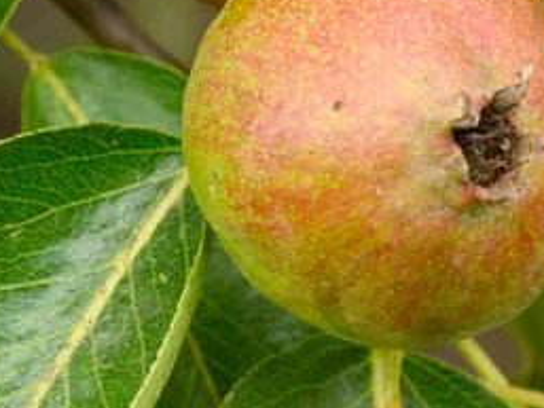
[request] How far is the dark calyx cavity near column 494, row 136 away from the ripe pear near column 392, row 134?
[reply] about 1.1 cm
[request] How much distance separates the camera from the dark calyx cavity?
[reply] about 23.6 cm
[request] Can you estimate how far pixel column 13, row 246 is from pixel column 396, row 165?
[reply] about 5.7 cm
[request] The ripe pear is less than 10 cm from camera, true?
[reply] no
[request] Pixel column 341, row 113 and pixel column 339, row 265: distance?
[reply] about 1.6 cm
